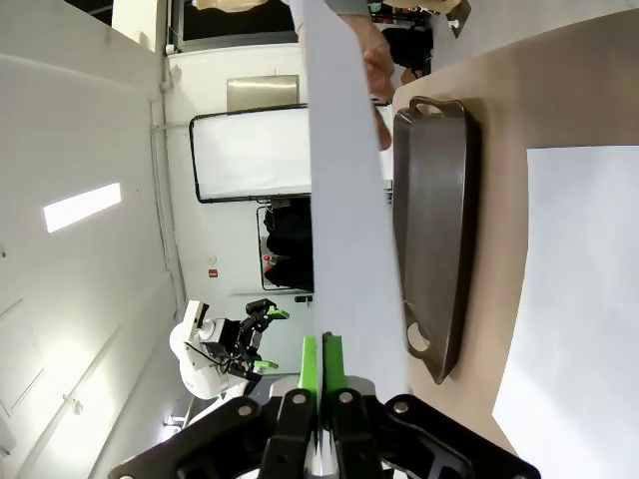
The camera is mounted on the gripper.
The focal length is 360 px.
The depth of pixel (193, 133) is 3.8 meters.
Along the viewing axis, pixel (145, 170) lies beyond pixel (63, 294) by 1.5 meters.
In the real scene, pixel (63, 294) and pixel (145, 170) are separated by 1.9 meters, point to point.
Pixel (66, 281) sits 2.0 meters from the camera.
